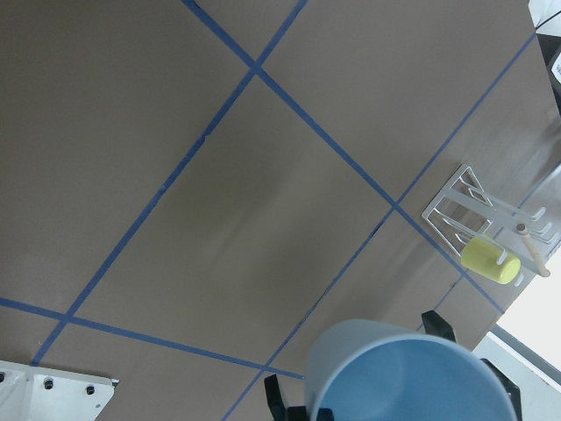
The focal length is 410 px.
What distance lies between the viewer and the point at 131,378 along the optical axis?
2.033 ft

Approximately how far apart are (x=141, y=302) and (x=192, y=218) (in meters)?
0.14

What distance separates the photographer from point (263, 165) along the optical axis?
1.851ft

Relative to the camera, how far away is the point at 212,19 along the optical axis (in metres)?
0.44

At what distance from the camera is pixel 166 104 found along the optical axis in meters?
0.46

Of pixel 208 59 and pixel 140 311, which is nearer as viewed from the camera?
pixel 208 59

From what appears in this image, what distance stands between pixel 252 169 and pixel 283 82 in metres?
0.12

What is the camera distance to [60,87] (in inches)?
15.74

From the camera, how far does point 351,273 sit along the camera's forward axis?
780 millimetres

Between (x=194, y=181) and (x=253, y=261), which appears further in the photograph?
(x=253, y=261)

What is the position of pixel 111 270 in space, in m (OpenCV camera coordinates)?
(-0.216, 0.073, 0.520)

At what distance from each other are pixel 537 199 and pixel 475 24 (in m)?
0.59

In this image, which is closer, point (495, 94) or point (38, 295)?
point (38, 295)

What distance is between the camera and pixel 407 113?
659mm

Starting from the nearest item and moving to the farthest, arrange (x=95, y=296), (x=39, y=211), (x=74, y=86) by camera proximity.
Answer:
(x=74, y=86), (x=39, y=211), (x=95, y=296)

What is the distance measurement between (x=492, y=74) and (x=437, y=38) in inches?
6.79

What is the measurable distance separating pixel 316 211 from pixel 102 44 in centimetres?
38.4

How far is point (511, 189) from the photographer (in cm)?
94.6

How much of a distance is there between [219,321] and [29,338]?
0.27 m

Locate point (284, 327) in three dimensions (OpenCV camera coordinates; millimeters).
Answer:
(6, 212, 753)

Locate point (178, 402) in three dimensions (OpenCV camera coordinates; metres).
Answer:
(-0.176, 0.325, 0.699)

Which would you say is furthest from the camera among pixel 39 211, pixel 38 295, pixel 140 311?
pixel 140 311

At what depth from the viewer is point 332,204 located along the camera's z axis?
66.9 cm
